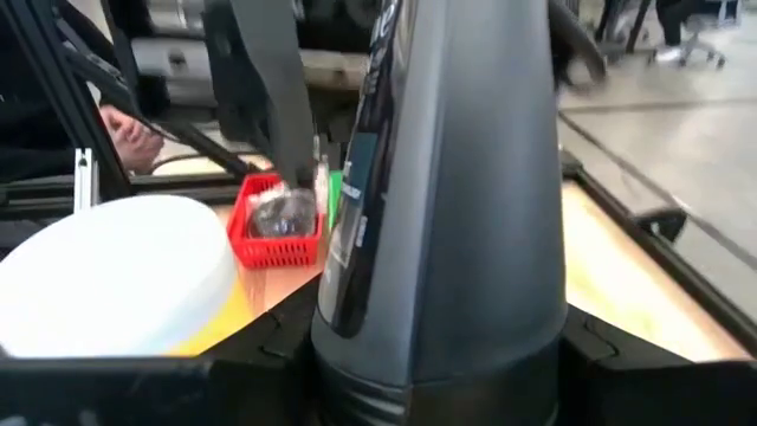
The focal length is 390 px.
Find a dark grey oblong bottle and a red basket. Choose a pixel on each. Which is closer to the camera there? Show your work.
Dark grey oblong bottle: pixel (442, 311), depth ~ 5.7 cm
Red basket: pixel (290, 250), depth ~ 46.1 cm
Compare the depths: 5.7 < 46.1
Closer to the camera: dark grey oblong bottle
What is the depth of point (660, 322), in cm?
41.6
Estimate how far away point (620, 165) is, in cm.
248.9
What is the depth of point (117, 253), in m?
0.192
